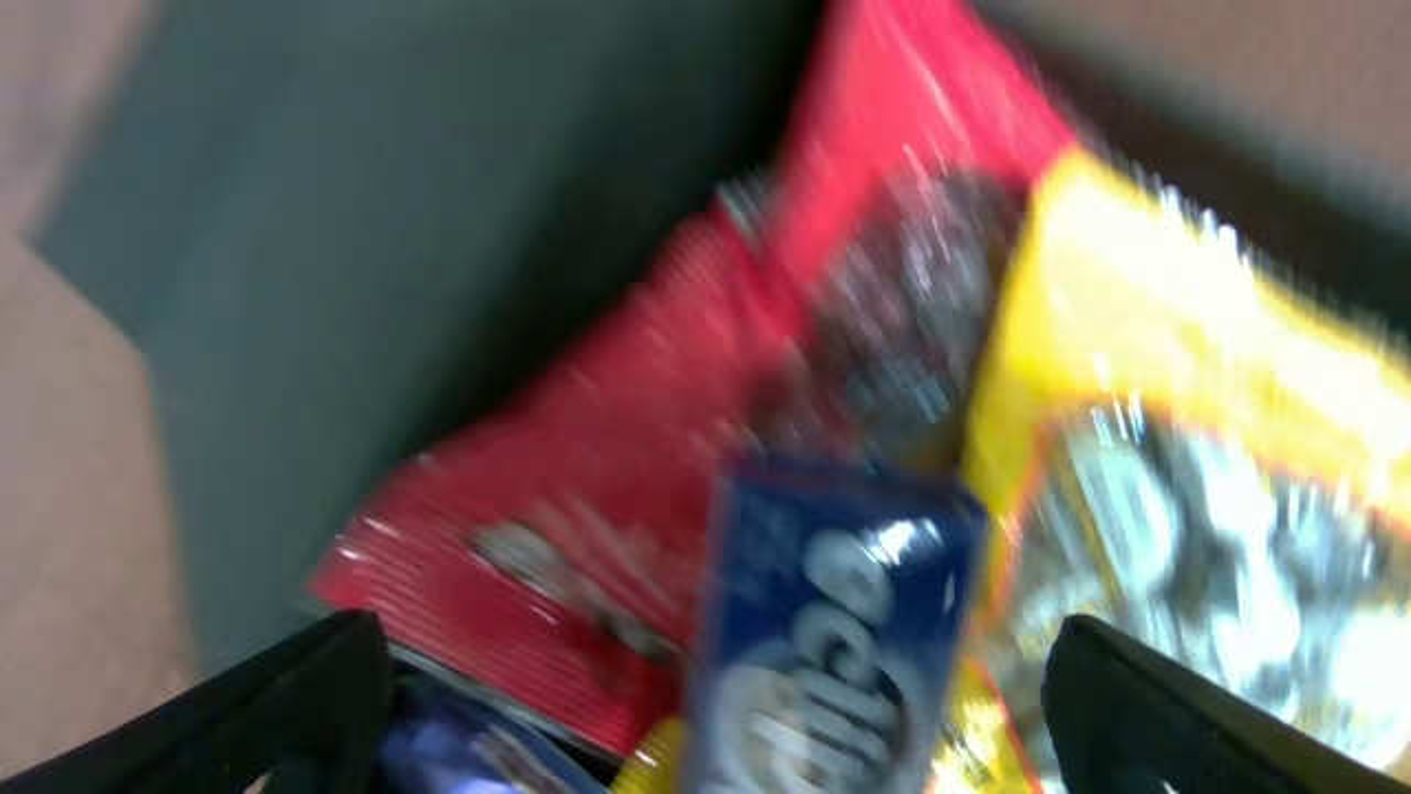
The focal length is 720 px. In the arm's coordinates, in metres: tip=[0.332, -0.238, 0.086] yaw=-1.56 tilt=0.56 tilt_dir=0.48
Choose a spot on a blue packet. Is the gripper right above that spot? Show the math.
Blue packet: at (827, 618)
Where the gripper would land: (729, 623)
Error right in the picture: about 0.014 m
Error up in the picture: about 0.002 m
Picture right, in the arm's axes = (cos(yaw), sin(yaw)) = (cos(-1.56), sin(-1.56)) = (0.011, -1.000)
Picture up, in the arm's axes = (-sin(yaw), cos(yaw)) = (1.000, 0.011)
Move = error right * picture right + error up * picture up = 0.014 * (0.011, -1.000) + 0.002 * (1.000, 0.011) = (0.002, -0.014) m
New position = tip + move = (0.332, -0.238) + (0.002, -0.014) = (0.334, -0.252) m
Distance to move = sqrt(0.002^2 + (-0.014)^2) = 0.014 m
Lined up (within 0.02 m)? 0.014 < 0.02, so yes
